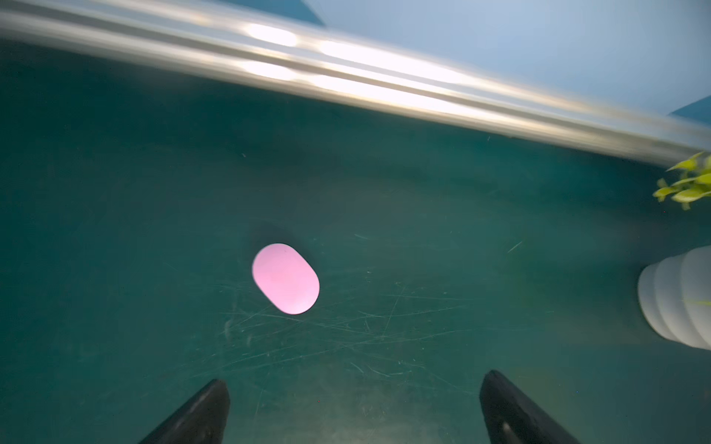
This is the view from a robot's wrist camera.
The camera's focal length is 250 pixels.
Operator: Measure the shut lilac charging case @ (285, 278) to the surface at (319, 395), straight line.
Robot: approx. 0.099 metres
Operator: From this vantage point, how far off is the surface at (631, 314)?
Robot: approx. 0.307 metres
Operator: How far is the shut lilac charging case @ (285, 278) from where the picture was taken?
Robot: approx. 0.204 metres
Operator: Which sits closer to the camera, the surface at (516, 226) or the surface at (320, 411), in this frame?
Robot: the surface at (320, 411)
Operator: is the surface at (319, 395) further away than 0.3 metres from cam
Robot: no
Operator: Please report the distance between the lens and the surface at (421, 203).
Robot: approx. 0.277 metres
